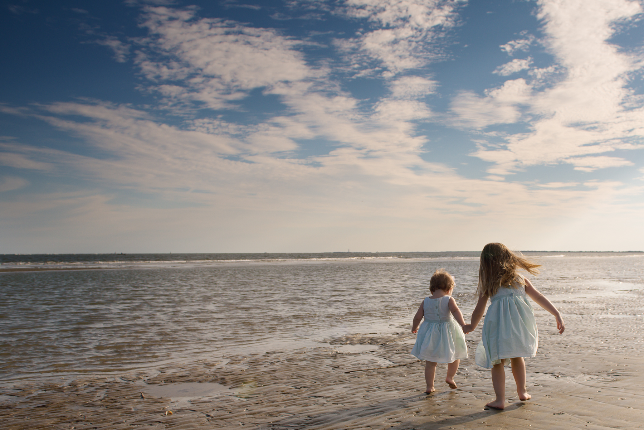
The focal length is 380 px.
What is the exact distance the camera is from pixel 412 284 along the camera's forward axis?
65.4ft

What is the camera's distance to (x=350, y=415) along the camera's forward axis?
13.4ft

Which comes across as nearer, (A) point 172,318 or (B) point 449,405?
(B) point 449,405

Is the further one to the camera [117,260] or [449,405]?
[117,260]

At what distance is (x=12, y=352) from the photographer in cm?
743

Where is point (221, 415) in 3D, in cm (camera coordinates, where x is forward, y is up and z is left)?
(426, -226, 113)

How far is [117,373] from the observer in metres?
6.20

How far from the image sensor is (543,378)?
201 inches

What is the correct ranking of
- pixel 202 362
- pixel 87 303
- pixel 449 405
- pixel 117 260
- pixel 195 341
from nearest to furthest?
pixel 449 405 < pixel 202 362 < pixel 195 341 < pixel 87 303 < pixel 117 260

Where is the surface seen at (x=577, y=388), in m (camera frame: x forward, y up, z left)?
(4.64, -2.13, -3.14)

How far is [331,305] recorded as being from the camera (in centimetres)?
1273

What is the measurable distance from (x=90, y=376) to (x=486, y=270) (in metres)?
6.15

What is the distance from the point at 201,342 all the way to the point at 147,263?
4899 cm

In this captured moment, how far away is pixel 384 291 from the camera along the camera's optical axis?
1652cm

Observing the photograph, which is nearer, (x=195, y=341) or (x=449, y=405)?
(x=449, y=405)

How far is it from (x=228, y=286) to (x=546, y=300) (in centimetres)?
1712

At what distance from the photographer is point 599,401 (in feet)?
13.7

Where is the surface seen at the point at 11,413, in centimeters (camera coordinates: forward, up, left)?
(457, -240, 375)

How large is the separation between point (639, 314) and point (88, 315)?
15.5 m

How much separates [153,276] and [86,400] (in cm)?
2390

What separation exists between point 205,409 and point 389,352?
3547 millimetres

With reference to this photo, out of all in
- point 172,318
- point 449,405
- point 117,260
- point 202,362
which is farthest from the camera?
point 117,260

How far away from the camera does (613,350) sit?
6539 mm
